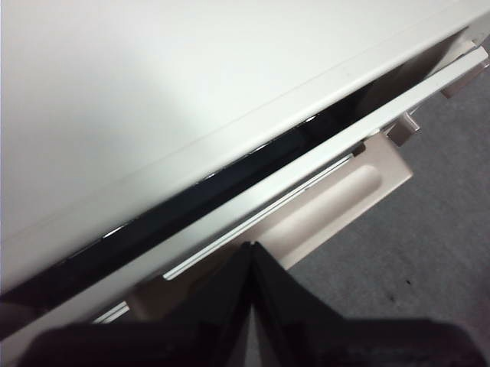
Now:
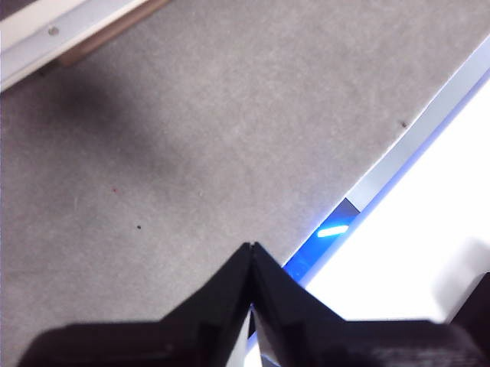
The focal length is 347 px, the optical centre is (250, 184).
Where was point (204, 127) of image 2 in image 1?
out of view
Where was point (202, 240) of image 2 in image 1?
out of view
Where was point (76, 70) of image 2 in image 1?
out of view
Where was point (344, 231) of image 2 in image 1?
out of view
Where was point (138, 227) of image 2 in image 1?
out of view
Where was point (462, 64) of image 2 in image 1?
out of view
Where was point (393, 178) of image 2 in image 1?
out of view
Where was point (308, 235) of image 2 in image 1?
out of view
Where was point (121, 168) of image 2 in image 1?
out of view
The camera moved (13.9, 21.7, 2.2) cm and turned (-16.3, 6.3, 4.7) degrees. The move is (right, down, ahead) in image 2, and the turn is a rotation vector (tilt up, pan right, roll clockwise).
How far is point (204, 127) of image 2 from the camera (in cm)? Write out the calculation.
In image 1: out of view, so can't triangulate
Depth by eye ≈ 30.9 cm
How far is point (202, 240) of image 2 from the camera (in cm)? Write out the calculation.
In image 1: out of view, so can't triangulate
Depth by eye ≈ 29.6 cm
